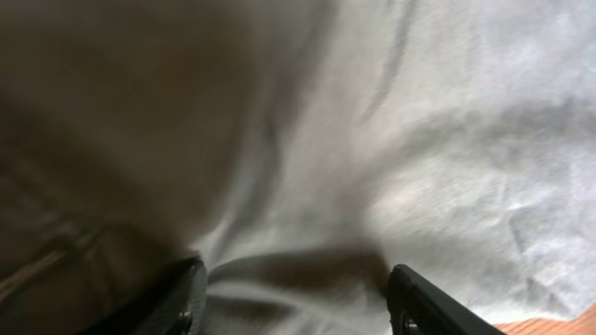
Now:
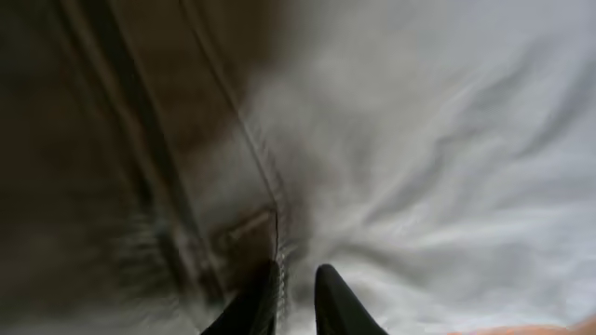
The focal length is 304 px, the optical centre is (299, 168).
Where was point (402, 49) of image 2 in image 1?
out of view
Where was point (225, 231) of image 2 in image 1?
moved
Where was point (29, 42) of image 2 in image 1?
out of view
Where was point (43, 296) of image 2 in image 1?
out of view
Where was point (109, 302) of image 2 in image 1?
out of view
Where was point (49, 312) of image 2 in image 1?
out of view
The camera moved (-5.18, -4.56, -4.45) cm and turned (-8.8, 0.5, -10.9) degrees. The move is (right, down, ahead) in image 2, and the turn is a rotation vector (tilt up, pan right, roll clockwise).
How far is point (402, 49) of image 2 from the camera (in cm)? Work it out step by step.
In image 1: out of view, so can't triangulate
Depth by eye ~ 9.1 cm
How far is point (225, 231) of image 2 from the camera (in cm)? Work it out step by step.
In image 1: it moved, so can't triangulate
Depth by eye ~ 10.0 cm
